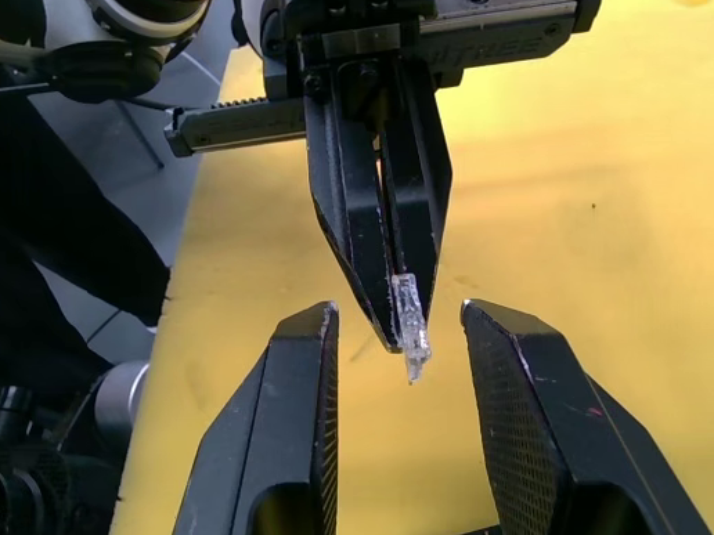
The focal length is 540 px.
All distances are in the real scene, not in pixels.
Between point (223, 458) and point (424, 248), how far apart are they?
6.6cm

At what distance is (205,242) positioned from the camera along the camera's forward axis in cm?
32.7

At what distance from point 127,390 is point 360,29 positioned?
343 millimetres

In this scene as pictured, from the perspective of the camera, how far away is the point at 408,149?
0.128 metres

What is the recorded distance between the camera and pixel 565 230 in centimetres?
27.4

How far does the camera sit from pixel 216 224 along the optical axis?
0.333 metres

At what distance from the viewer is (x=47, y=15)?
0.857 feet

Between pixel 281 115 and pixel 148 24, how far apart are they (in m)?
0.153

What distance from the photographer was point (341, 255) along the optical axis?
0.117 metres

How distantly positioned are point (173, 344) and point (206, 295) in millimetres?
33

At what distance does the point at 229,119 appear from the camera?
15.3 centimetres

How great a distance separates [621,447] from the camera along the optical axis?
6.3 centimetres

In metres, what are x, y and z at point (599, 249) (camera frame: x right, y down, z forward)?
(0.118, -0.009, 0.263)

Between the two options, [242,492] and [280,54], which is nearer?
[242,492]

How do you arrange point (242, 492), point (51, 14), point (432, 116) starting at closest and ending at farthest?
point (242, 492) < point (432, 116) < point (51, 14)

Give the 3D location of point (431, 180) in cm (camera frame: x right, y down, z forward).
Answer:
(1.7, -2.0, 12.6)

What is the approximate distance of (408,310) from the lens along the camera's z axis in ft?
0.341

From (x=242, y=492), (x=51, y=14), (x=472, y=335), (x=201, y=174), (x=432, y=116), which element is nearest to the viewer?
(x=242, y=492)

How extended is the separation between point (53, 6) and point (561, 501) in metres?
0.304

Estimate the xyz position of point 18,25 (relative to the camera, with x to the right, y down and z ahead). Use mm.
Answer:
(-161, -115, 254)

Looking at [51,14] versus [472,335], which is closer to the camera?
[472,335]

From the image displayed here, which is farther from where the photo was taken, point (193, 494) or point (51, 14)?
point (51, 14)

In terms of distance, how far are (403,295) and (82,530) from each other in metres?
0.317
